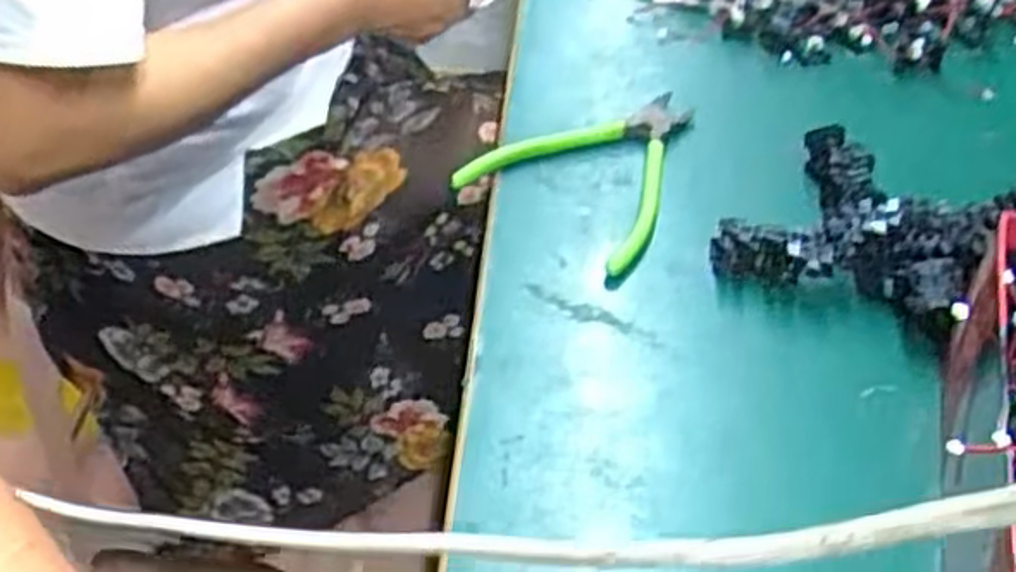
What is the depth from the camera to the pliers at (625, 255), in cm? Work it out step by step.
Edge pixels: (458, 168), (629, 274)
True size across the view ≈ 11.1 cm
Size in the image = √((629 - 458)² + (274 - 168)²) = 201 px
Focal length ≈ 1060 px
Distance from the camera = focal length · true size / size in the image = 1060 · 11.1 / 201 = 58.5 cm
